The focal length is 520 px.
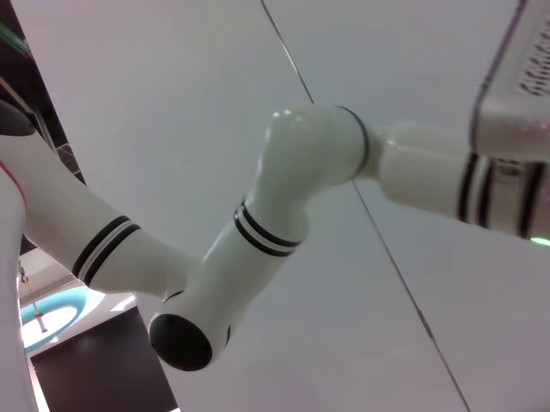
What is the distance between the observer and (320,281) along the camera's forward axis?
0.769 meters

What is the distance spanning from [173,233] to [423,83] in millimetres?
436

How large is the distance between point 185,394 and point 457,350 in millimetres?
400

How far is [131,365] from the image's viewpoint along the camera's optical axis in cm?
412.3

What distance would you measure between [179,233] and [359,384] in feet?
1.133

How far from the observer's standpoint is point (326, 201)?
2.546 feet

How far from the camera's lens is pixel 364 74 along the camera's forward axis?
78.4 centimetres

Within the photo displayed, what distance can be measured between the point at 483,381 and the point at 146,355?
3.742 m

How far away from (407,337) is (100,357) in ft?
12.896

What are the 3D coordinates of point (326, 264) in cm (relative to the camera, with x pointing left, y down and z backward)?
(-6.7, 8.5, -77.0)

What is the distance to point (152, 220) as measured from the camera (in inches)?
31.29

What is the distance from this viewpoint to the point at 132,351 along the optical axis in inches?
162.99

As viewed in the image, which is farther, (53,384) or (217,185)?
(53,384)

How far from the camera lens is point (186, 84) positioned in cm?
80.6

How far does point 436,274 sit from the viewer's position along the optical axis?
2.479ft

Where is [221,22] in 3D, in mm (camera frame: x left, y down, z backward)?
(92, -285, -806)

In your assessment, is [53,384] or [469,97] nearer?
[469,97]

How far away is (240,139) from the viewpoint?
793 mm

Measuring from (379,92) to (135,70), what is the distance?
0.377 metres

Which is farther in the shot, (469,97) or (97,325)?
(97,325)

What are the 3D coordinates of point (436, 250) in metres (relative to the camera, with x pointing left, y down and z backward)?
(-0.226, 0.062, -0.758)
